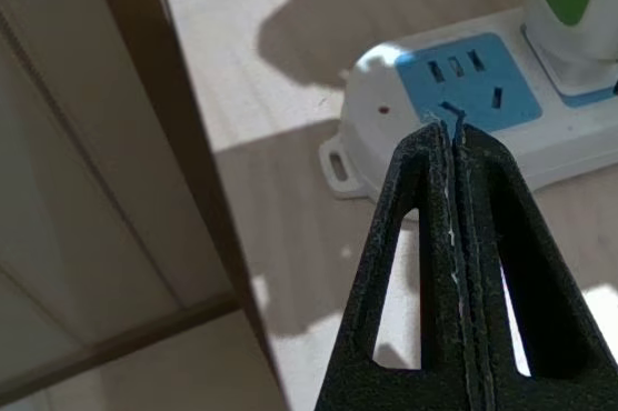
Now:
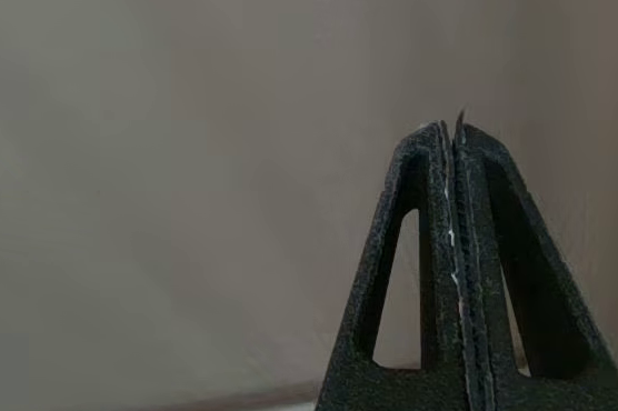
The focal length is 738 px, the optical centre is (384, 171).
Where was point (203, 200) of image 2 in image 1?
out of view
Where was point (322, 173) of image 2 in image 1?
out of view
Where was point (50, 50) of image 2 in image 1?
out of view
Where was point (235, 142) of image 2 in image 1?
out of view
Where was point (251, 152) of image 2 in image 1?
out of view
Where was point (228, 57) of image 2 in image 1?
out of view
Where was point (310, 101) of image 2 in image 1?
out of view
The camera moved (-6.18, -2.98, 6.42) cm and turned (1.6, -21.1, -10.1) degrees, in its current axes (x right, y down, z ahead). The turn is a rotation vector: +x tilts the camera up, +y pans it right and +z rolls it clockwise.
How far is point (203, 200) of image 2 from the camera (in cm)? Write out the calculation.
Match in image 1: out of view, so can't triangulate
Estimated depth ≈ 58.2 cm
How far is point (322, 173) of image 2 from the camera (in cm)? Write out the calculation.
Match in image 1: out of view, so can't triangulate
Estimated depth ≈ 56.7 cm
